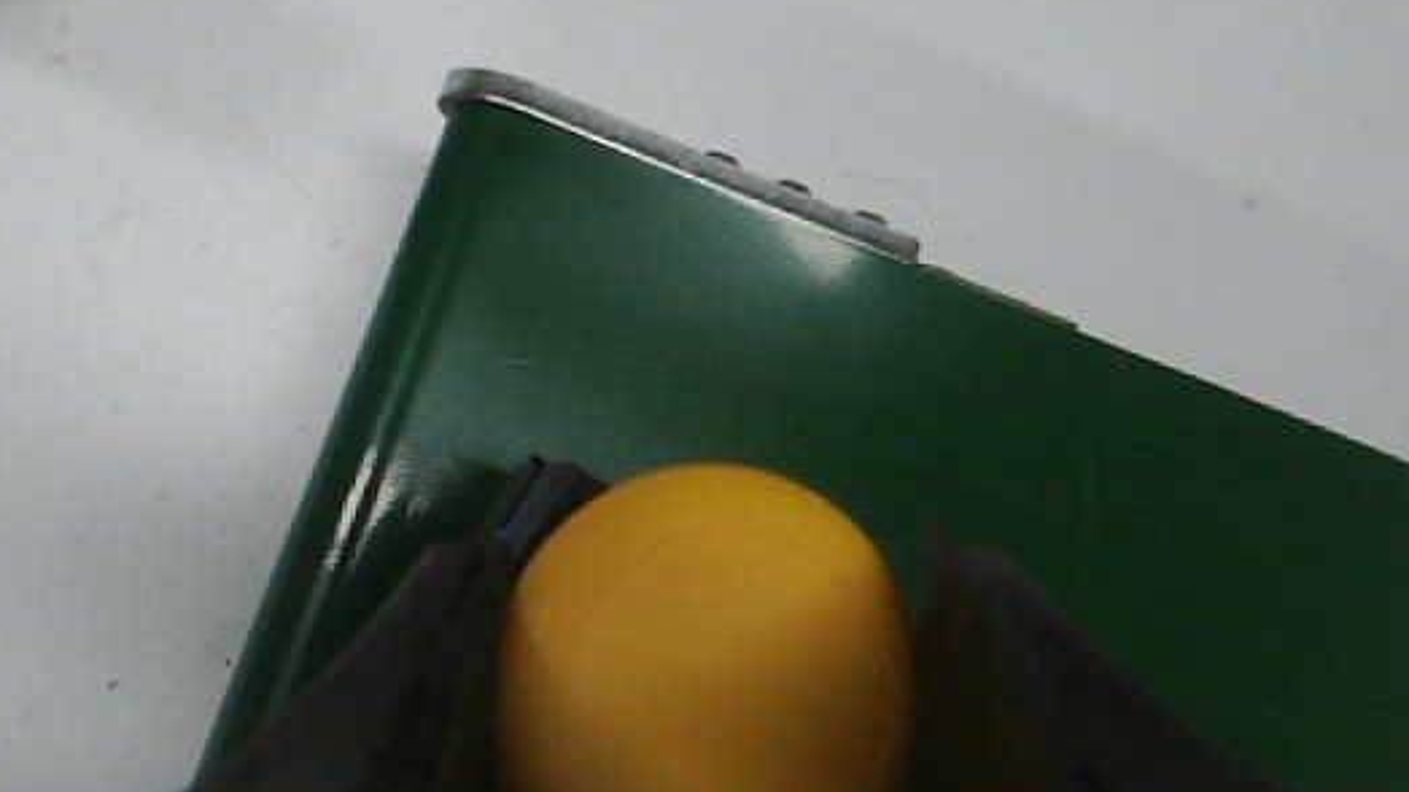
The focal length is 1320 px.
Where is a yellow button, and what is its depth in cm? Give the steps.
Position in the image: (709, 682)
Endpoints: (499, 703), (911, 703)
Size in the image = 911 − 499 = 412 px
Real size ≈ 3.6 cm
Depth = focal length × real size ÷ size in the image = 1320 × 3.6 ÷ 412 = 11.5 cm
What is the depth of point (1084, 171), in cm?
31.5
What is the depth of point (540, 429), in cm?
20.2
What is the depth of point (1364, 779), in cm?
23.5
